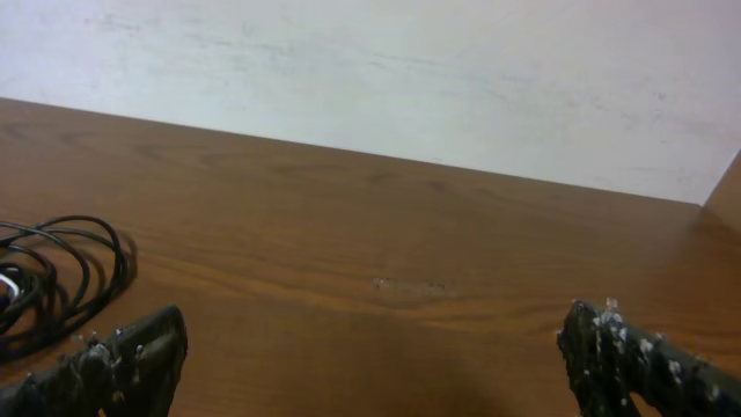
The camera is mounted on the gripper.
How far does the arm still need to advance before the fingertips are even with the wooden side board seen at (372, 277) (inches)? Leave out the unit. 9.2
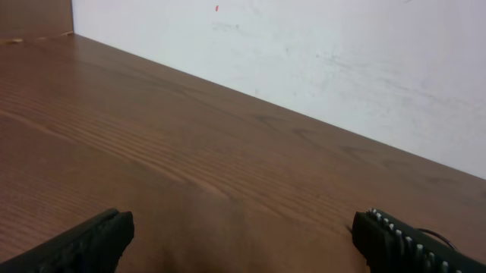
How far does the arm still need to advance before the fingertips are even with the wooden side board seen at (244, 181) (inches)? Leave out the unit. 8.8
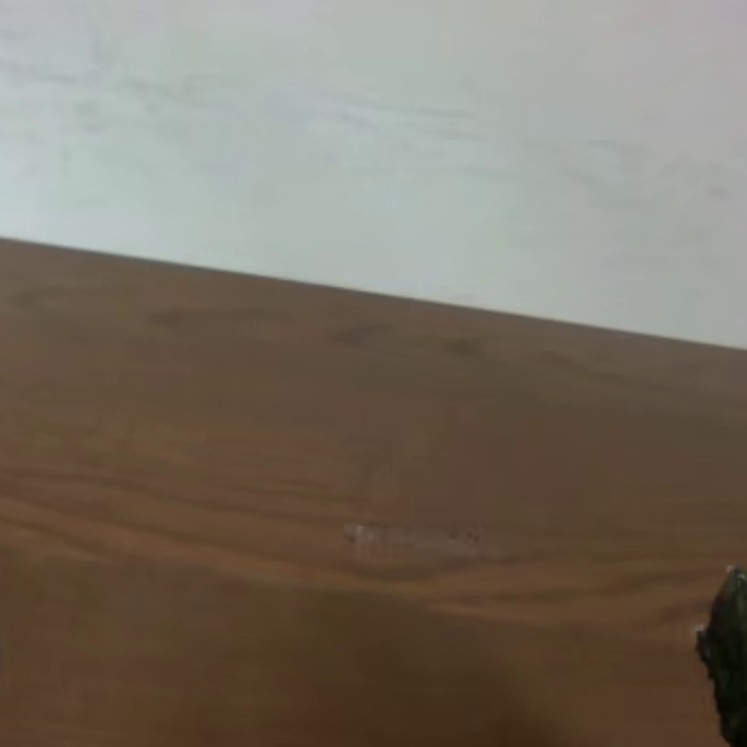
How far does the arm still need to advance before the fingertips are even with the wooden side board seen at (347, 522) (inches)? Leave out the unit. 9.2
